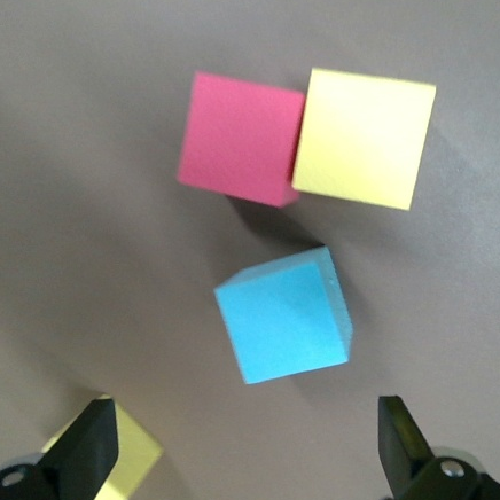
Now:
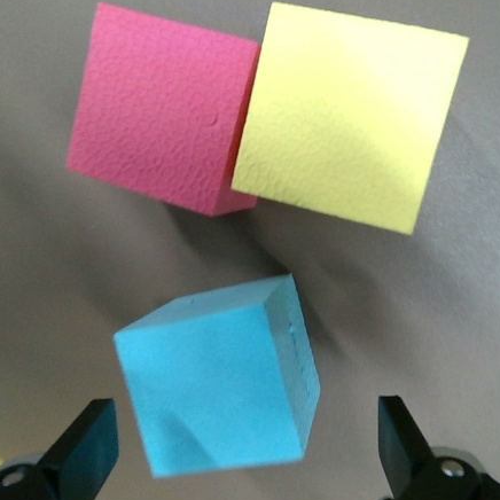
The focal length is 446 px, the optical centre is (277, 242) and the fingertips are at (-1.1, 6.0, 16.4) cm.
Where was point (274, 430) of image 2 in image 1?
[328, 345]
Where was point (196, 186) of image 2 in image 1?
[267, 187]
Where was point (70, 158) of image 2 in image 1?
[179, 173]
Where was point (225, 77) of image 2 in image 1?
[283, 117]
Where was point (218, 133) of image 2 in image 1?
[281, 153]
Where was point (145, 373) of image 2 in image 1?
[240, 312]
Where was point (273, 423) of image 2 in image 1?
[327, 341]
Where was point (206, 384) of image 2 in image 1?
[281, 318]
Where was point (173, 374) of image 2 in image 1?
[259, 313]
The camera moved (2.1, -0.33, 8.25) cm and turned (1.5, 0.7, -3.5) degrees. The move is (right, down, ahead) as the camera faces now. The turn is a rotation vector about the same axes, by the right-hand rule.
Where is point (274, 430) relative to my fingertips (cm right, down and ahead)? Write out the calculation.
Same point in image 1: (328, 345)
Lens distortion: small
Corrected for the turn = (328, 345) rotated by (-1.5, -0.7, 3.5) degrees = (316, 360)
Parallax in y = 360 - 430 = -70 px
Pixels from centre = 360 - 242 = 118 px
Depth = (focal length · move down - pixels from centre · move ahead) / parallax = (446 · (-0.33) - 118 · 8.25) / (-70) = (-147.18 - 973.5) / (-70) = -1120.68 / (-70) = 16.0 cm
Right of the camera = (x - centre x) · depth / focal length = (274 - 277) · 16.0 / 446 = -0.1 cm
Down from the camera = (y - centre y) · depth / focal length = (430 - 242) · 16.0 / 446 = 6.7 cm
Offset = (right, down, depth) - fingertips = (-0.1, 6.7, 16.0) - (-1.1, 6.0, 16.4) = (1.0, 0.7, -0.4) cm
Would closing now pinch that exact spot? yes
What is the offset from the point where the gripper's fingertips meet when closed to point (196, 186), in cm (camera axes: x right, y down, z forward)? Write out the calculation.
Same point in image 1: (267, 187)
Lens distortion: small
Corrected for the turn = (267, 187) rotated by (-1.5, -0.7, 3.5) degrees = (265, 198)
Parallax in x = 265 - 196 = 69 px
Pixels from centre = 265 - 277 = -12 px
Depth = (focal length · move right - pixels from centre · move ahead) / parallax = (446 · 2.1 - (-12) · 8.25) / 69 = (936.6 - (-99)) / 69 = 1035.6 / 69 = 15.0 cm
Right of the camera = (x - centre x) · depth / focal length = (196 - 277) · 15.0 / 446 = -2.7 cm
Down from the camera = (y - centre y) · depth / focal length = (186 - 242) · 15.0 / 446 = -1.9 cm
Offset = (right, down, depth) - fingertips = (-2.7, -1.9, 15.0) - (-1.1, 6.0, 16.4) = (-1.6, -7.9, -1.4) cm
Would closing now pinch that exact spot? no
